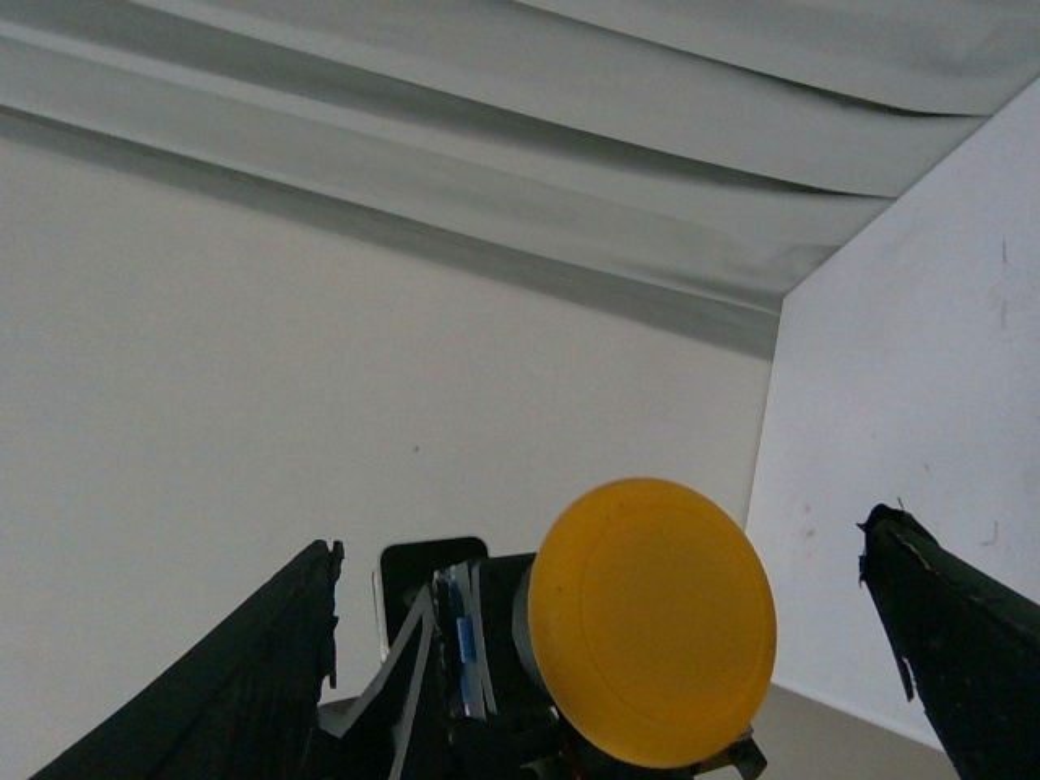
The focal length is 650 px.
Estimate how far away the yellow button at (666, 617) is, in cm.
8.8
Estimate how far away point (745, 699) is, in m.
0.081
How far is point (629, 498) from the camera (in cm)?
8.5
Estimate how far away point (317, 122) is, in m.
0.713
